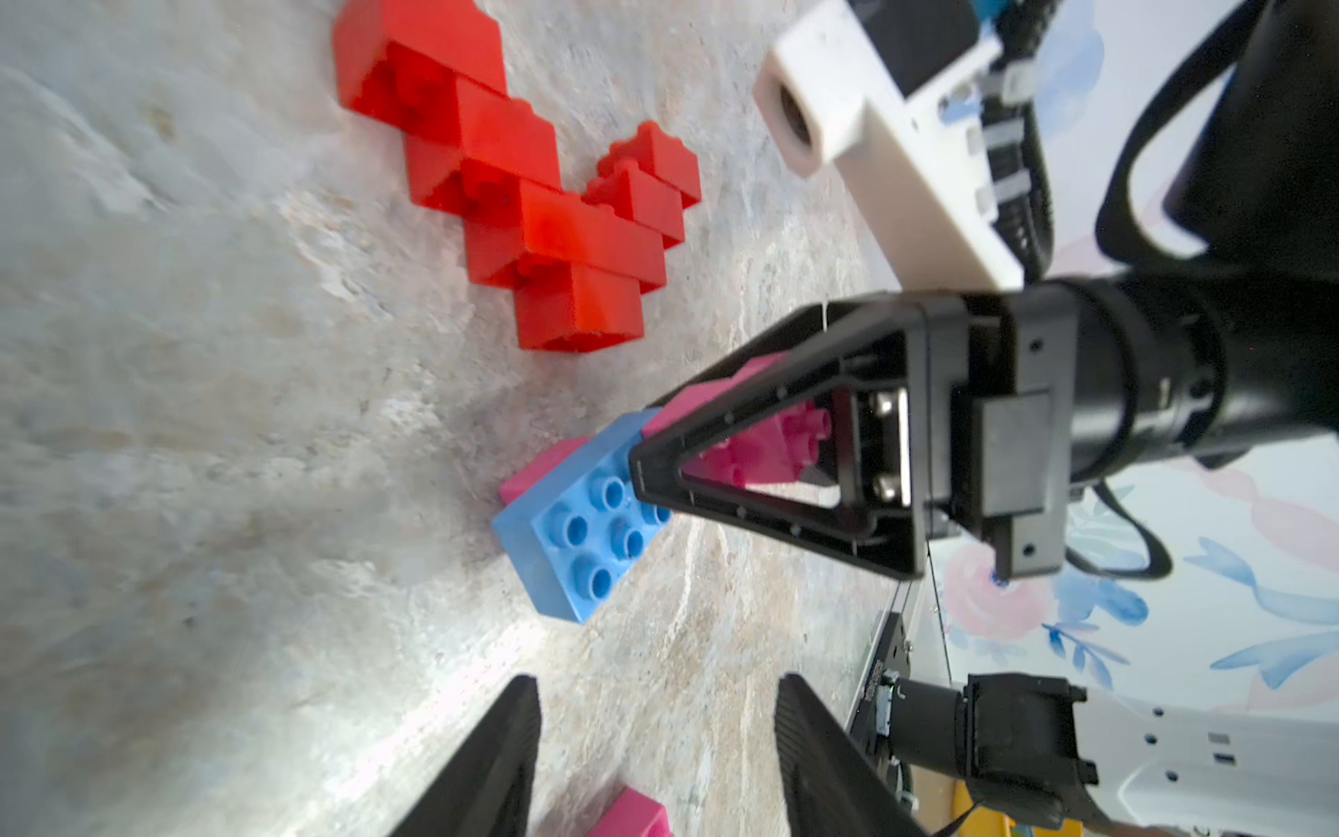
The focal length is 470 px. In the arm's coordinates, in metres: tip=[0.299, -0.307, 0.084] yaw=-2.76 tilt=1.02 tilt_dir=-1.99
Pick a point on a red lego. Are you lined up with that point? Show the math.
Red lego: pixel (653, 149)
Spot straight below the gripper: (479, 634)
Offset right in the picture ≈ 0.041 m
Offset up in the picture ≈ 0.159 m
Picture right, in the arm's axes = (cos(yaw), sin(yaw)) = (cos(-2.76), sin(-2.76)) = (-0.928, -0.372)
Picture up, in the arm's axes = (-sin(yaw), cos(yaw)) = (0.372, -0.928)
Move = offset right × picture right + offset up × picture up = 0.041 × (-0.928, -0.372) + 0.159 × (0.372, -0.928) = (0.021, -0.163) m
Goal = tip + move = (0.299, -0.307) + (0.021, -0.163) = (0.320, -0.470) m
Distance to move = √(0.021² + (-0.163)²) = 0.164 m
Lined up (within 0.02 m)? 0.164 ≥ 0.02, so no
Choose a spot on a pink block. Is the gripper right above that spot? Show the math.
Pink block: pixel (644, 809)
Spot straight below the gripper: (479, 634)
Offset right in the picture ≈ 0.068 m
Offset up in the picture ≈ -0.070 m
Picture right, in the arm's axes = (cos(yaw), sin(yaw)) = (cos(-2.76), sin(-2.76)) = (-0.928, -0.372)
Picture up, in the arm's axes = (-sin(yaw), cos(yaw)) = (0.372, -0.928)
Move = offset right × picture right + offset up × picture up = 0.068 × (-0.928, -0.372) + (-0.070) × (0.372, -0.928) = (-0.089, 0.040) m
Goal = tip + move = (0.299, -0.307) + (-0.089, 0.040) = (0.210, -0.267) m
Distance to move = √((-0.089)² + 0.040²) = 0.098 m
Lined up (within 0.02 m)? 0.098 ≥ 0.02, so no
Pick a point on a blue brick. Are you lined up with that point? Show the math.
Blue brick: pixel (574, 530)
Spot straight below the gripper: (479, 634)
Offset right in the picture ≈ 0.004 m
Offset up in the picture ≈ 0.029 m
Picture right, in the arm's axes = (cos(yaw), sin(yaw)) = (cos(-2.76), sin(-2.76)) = (-0.928, -0.372)
Picture up, in the arm's axes = (-sin(yaw), cos(yaw)) = (0.372, -0.928)
Move = offset right × picture right + offset up × picture up = 0.004 × (-0.928, -0.372) + 0.029 × (0.372, -0.928) = (0.007, -0.028) m
Goal = tip + move = (0.299, -0.307) + (0.007, -0.028) = (0.306, -0.335) m
Distance to move = √(0.007² + (-0.028)²) = 0.029 m
Lined up (within 0.02 m)? 0.029 ≥ 0.02, so no
